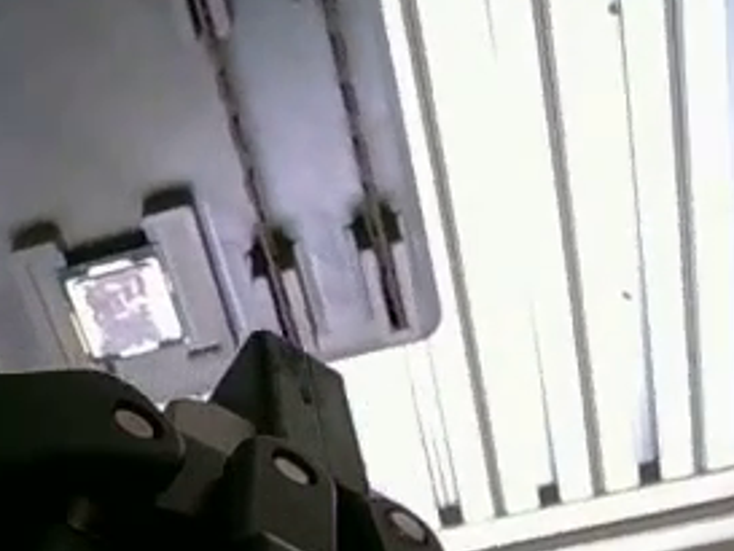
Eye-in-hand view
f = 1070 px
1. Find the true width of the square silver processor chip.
about 3.5 cm
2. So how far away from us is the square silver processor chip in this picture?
about 36.1 cm
